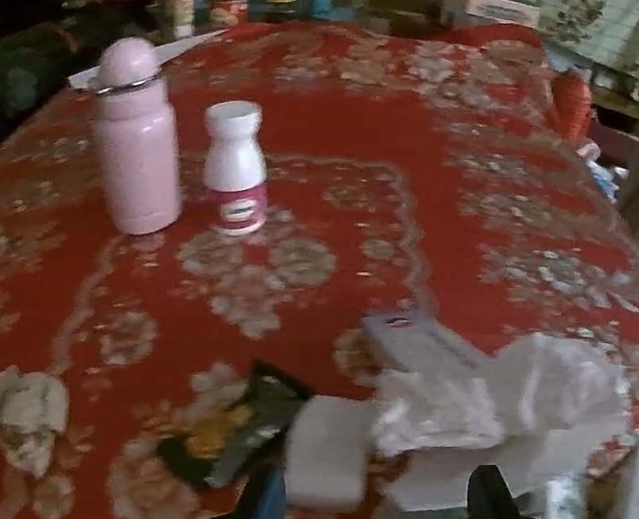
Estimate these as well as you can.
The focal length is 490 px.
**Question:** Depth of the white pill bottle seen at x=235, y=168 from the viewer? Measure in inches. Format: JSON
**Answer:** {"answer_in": 15.2}

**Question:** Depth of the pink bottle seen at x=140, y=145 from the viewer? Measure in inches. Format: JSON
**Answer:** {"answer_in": 14.5}

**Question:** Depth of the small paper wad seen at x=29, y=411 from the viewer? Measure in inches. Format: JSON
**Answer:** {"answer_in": 9.1}

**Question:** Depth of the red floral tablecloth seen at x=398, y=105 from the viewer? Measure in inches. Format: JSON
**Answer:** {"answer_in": 27.5}

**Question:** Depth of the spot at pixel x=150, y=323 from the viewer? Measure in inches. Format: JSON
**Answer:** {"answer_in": 13.3}

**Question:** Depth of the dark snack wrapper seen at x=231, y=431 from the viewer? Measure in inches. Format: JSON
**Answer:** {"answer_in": 9.7}

